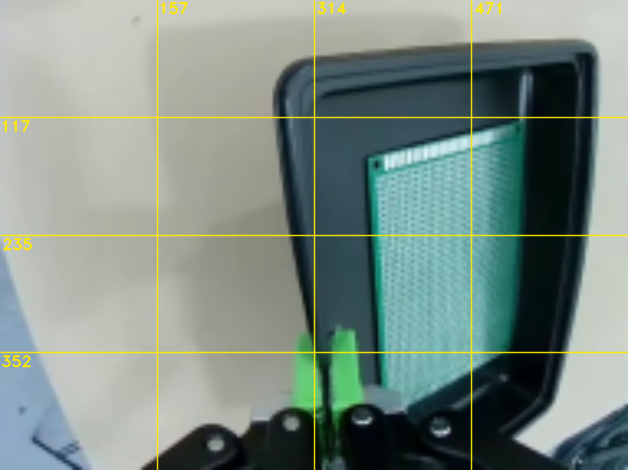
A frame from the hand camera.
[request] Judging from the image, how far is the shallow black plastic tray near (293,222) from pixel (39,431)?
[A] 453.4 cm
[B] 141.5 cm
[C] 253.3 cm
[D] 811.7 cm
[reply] B
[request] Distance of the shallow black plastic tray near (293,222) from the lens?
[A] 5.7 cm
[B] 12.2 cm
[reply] B
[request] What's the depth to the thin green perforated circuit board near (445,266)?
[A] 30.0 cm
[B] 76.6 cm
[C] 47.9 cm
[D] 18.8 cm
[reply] D
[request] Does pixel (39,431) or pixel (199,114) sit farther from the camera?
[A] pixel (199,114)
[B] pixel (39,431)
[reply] B
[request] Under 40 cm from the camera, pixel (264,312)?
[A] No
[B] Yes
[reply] B
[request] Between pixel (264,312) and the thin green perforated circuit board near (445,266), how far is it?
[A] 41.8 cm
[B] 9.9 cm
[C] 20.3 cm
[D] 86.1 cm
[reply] B
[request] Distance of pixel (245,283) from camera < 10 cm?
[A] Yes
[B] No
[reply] B
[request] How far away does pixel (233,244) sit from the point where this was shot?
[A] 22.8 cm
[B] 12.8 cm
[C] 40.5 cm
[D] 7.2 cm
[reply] A
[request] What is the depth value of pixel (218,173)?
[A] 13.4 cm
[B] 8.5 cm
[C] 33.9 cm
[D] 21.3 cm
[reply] D
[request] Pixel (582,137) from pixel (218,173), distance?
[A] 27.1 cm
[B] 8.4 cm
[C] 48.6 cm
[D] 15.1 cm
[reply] D
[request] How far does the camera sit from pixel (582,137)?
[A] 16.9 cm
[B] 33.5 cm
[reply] A
